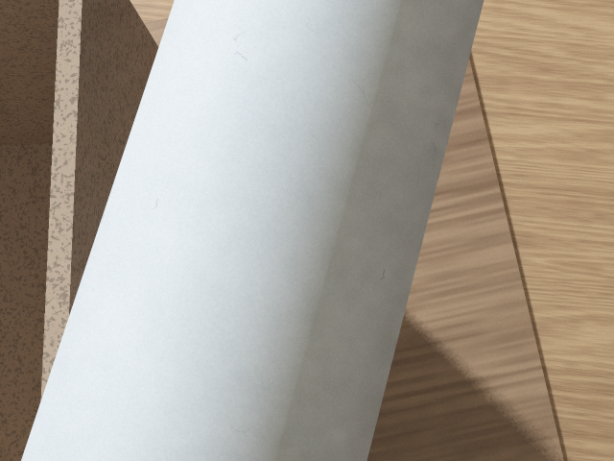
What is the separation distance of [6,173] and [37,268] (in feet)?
0.169

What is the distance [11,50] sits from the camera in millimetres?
681

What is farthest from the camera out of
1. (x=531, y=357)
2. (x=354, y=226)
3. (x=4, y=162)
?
(x=4, y=162)

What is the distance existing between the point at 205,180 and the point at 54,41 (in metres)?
0.344

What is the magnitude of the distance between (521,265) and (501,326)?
0.101 feet

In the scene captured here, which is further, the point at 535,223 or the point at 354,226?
the point at 535,223

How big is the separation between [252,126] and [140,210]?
30mm

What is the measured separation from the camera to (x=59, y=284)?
553mm

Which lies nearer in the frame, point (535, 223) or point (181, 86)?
point (181, 86)

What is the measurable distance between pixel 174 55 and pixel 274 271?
62 millimetres

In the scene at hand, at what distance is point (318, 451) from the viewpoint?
334mm

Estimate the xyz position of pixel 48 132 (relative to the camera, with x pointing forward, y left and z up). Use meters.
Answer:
(0.784, 0.124, 0.047)

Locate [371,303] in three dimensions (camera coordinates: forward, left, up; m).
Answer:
(0.348, -0.014, -0.015)

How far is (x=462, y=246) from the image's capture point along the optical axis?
2.506 feet

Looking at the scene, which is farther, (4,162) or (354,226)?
(4,162)

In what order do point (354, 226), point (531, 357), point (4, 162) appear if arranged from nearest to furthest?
point (354, 226), point (531, 357), point (4, 162)

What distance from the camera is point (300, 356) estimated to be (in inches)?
13.12

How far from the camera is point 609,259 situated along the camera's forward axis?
29.75 inches

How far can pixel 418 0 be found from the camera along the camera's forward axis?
1.206ft

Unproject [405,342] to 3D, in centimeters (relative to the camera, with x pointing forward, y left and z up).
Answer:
(75.6, -4.5, -5.2)

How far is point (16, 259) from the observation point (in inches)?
31.07

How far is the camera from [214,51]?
0.360 meters

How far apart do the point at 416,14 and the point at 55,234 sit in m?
0.226
